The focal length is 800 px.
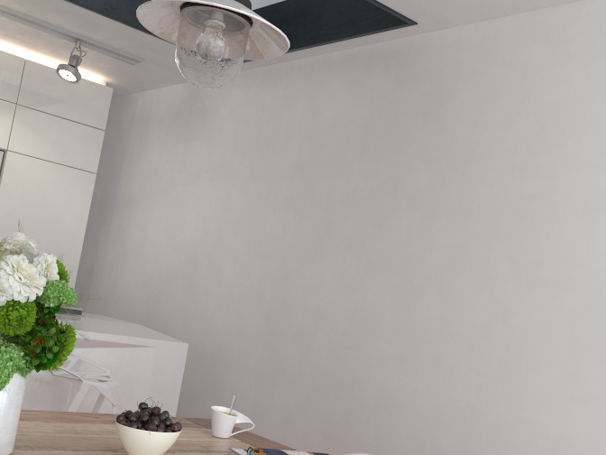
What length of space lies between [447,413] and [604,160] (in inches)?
46.2

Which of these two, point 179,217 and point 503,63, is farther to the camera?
point 179,217

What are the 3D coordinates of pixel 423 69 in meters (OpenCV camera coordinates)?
(0.56, -0.74, 3.75)

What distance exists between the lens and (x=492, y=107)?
11.1 feet

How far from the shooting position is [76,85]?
18.1 ft

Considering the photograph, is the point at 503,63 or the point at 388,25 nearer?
the point at 503,63

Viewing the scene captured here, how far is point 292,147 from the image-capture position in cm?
440

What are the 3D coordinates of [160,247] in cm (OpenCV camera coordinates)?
(-94, 13, 527)

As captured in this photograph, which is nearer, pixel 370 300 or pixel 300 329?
pixel 370 300

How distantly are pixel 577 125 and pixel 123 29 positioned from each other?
263 cm

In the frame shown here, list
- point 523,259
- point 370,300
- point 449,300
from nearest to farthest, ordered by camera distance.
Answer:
point 523,259
point 449,300
point 370,300

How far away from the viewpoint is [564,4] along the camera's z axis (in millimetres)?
3224

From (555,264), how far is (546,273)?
0.05 meters

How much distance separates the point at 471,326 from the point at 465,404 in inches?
12.4

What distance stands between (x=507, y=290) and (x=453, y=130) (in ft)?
2.59

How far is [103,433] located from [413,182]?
6.79 feet

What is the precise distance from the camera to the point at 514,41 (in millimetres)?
3378

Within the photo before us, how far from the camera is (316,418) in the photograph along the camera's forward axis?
12.6ft

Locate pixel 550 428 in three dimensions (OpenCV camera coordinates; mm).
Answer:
(902, 731, 2890)

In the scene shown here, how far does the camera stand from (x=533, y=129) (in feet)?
10.5

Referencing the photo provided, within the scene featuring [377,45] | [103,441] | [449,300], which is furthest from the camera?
[377,45]

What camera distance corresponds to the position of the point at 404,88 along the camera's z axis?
3.82m

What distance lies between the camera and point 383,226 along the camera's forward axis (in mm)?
3745
